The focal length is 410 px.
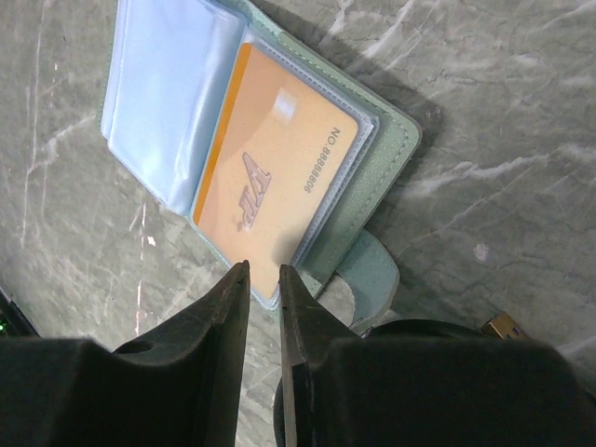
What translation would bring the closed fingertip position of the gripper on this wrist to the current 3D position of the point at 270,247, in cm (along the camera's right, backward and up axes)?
(0.3, -0.4, 0.9)

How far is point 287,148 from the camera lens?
0.135 meters

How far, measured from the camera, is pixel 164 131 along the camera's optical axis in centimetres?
17.1

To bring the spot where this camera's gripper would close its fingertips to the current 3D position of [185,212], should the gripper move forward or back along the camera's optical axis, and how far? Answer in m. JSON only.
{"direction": "forward", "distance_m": 0.041}

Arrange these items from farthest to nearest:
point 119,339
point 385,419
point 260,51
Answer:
1. point 119,339
2. point 260,51
3. point 385,419

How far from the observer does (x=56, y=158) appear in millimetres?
283

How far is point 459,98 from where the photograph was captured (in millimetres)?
113

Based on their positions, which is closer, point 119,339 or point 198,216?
point 198,216

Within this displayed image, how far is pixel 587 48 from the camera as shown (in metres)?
0.094

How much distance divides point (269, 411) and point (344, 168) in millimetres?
145

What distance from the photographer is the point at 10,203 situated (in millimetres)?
374

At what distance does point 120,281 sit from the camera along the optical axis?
27.4 centimetres

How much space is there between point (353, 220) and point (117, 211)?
17.5cm

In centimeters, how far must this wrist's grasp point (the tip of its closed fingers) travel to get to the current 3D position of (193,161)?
5.7

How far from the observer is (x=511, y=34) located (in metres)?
0.102

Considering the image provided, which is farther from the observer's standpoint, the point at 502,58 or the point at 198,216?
the point at 198,216

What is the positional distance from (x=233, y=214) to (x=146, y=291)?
0.126m

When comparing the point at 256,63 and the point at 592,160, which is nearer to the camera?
the point at 592,160

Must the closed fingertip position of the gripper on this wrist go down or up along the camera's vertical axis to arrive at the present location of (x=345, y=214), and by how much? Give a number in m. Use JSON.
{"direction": "up", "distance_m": 0.021}

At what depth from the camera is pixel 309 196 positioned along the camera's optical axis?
0.442 ft

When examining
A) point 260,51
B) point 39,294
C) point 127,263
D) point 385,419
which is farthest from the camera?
point 39,294

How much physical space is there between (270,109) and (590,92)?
0.087m

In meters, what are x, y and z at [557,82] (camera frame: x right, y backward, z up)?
(0.062, -0.099, 0.034)

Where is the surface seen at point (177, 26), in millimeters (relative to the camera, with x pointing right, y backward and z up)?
(-46, -151, 75)

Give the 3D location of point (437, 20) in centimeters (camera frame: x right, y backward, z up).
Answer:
(3.8, -11.0, 5.5)

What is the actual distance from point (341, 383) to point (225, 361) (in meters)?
0.060
